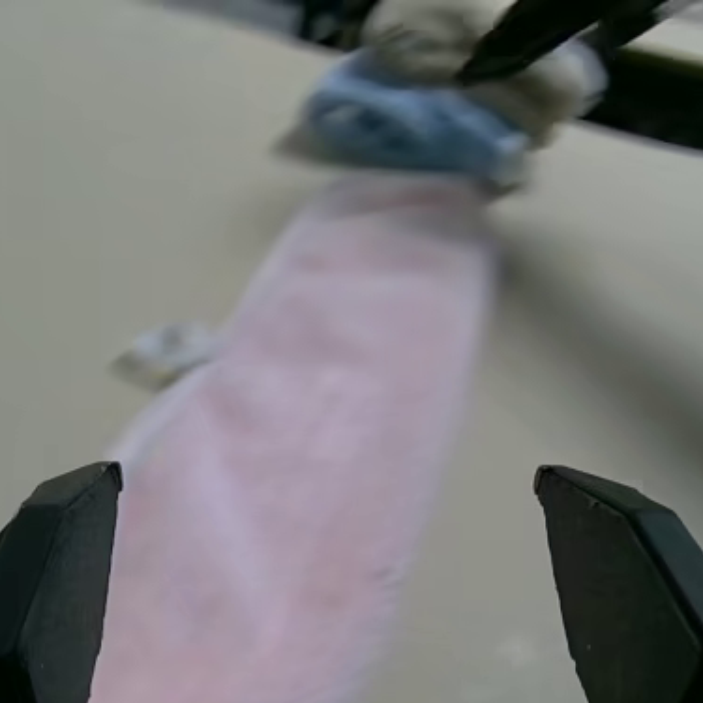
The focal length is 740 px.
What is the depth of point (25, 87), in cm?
54.9
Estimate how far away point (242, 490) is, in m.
0.26
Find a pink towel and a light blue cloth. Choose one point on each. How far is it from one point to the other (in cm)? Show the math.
Pink towel: at (285, 467), depth: about 27.1 cm
Light blue cloth: at (385, 122), depth: about 50.6 cm
Difference across the image: about 24.4 cm
Depth difference = 50.6 - 27.1 = 23.5 cm
Straight-line distance = sqrt(difference across the image^2 + depth difference^2) = sqrt(24.4^2 + 23.5^2) = 33.9 cm
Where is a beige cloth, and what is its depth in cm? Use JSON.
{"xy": [422, 38], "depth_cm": 49.4}
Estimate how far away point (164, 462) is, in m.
0.27
